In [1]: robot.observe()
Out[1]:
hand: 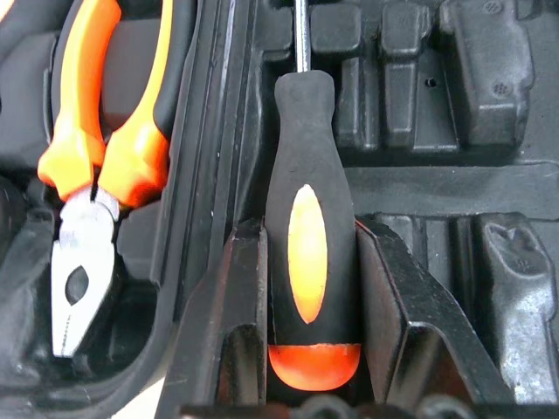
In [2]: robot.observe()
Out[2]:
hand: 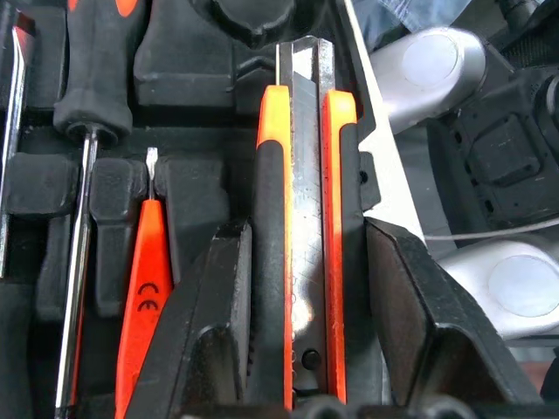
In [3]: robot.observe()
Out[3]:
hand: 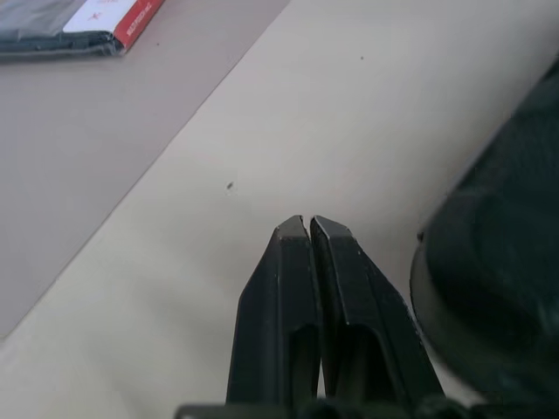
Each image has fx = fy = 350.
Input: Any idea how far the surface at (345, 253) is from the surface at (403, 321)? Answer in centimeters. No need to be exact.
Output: About 2 cm.
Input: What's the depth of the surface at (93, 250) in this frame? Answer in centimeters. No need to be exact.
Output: 17 cm from the camera.
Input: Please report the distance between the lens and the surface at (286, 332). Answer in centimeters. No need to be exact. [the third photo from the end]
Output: It's roughly 8 cm from the lens.
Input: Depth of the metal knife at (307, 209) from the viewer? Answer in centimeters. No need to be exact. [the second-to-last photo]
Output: It's about 10 cm away.
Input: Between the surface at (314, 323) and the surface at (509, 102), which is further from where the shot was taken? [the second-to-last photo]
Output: That would be the surface at (509, 102).
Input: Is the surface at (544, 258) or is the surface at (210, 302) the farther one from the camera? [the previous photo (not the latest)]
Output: The surface at (544, 258), I'd say.
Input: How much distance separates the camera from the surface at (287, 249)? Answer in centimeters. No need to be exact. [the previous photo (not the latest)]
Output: 9 cm.
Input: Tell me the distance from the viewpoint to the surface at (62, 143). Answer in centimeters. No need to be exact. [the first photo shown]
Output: Looks like 11 cm.
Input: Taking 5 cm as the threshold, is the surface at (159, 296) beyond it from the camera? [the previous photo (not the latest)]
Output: yes
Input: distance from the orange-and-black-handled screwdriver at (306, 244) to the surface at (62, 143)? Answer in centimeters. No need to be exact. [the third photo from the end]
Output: 9 cm
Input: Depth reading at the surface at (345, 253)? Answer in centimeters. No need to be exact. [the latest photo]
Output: Around 7 cm.
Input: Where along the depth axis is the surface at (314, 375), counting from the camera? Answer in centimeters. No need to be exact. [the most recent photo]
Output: Depth: 6 cm.
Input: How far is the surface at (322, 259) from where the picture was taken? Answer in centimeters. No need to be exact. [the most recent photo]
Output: Looks like 7 cm.
